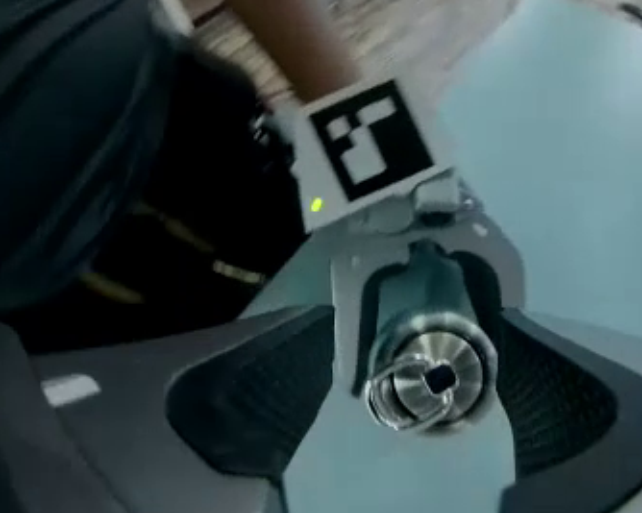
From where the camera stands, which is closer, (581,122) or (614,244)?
(614,244)

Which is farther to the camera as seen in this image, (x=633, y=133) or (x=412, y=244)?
(x=633, y=133)

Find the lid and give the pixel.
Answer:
(433, 375)

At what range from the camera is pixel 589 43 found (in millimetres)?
271

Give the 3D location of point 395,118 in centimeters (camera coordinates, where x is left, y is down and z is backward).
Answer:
(-3.3, -6.4, -12.1)

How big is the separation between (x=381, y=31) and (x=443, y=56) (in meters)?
0.498

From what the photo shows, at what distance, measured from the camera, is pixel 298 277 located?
0.287 metres

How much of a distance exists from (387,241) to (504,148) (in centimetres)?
22.8

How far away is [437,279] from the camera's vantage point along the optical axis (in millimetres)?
244

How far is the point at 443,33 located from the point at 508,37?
4.675 feet

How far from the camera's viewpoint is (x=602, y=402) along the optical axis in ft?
0.138

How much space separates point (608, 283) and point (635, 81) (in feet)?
1.258

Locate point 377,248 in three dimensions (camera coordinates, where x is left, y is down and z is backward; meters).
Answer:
(-0.032, -0.004, -0.170)

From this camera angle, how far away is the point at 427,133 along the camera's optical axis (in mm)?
120

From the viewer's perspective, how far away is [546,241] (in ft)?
0.752

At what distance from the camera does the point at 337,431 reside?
0.798 ft

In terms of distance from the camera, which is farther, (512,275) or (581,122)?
(581,122)

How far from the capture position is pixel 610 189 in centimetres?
21.4
